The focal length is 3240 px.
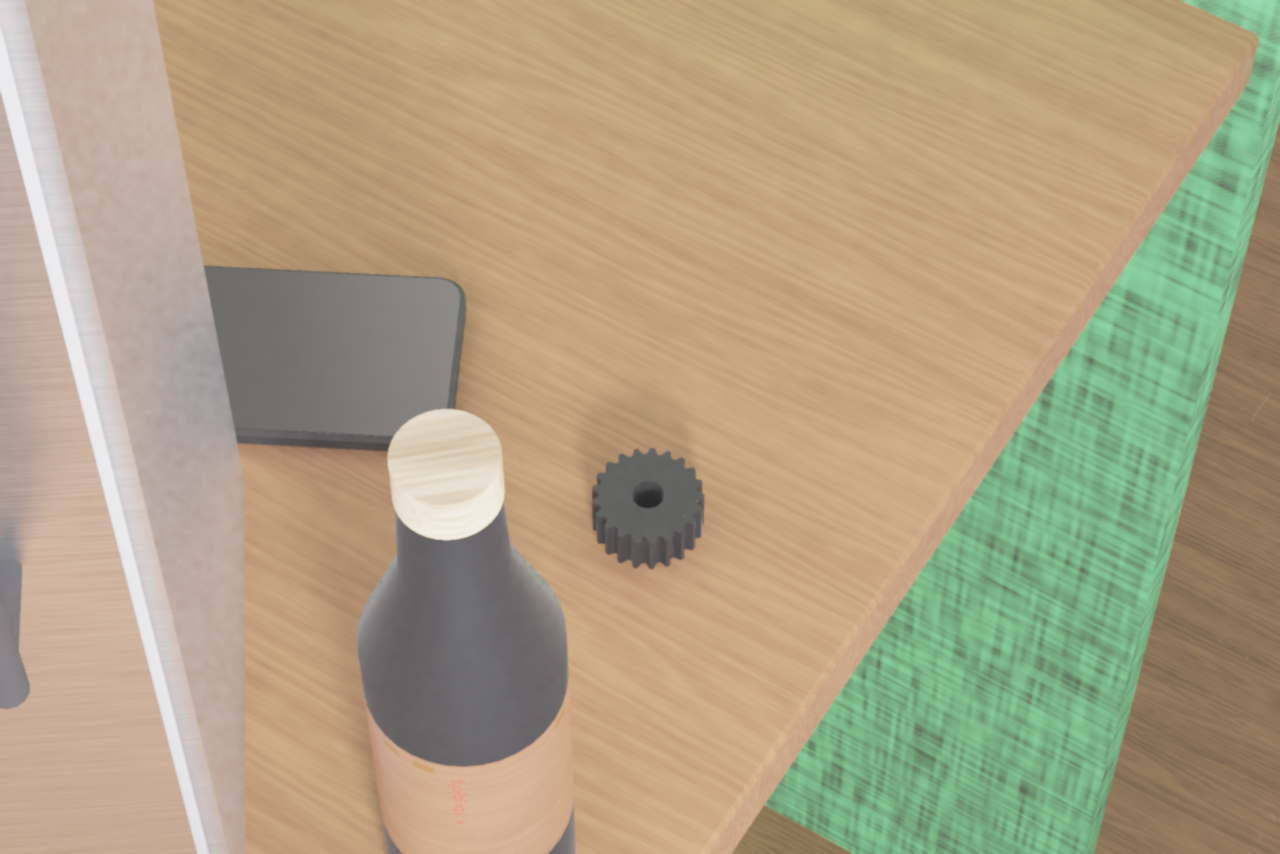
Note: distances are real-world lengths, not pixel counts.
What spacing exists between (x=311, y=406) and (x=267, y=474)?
0.028 metres

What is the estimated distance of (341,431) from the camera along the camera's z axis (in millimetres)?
1122

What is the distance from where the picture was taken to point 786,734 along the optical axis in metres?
1.066

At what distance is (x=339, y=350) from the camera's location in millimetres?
1141

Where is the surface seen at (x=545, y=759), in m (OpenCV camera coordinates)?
(-0.028, 0.097, 0.947)

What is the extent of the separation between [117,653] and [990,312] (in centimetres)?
41.4

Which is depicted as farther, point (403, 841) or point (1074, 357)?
point (1074, 357)

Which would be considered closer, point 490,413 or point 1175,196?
point 490,413

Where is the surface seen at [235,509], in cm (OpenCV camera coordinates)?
(-13.5, 2.7, 107.9)

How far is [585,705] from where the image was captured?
1070mm

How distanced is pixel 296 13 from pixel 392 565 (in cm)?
39.7

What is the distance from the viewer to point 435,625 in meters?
0.888

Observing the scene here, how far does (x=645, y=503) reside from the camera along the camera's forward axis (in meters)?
1.110

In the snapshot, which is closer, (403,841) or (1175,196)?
(403,841)

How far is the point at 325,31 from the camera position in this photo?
1.234 meters

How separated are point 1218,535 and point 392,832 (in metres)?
1.180

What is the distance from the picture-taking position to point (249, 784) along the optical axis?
1054 millimetres
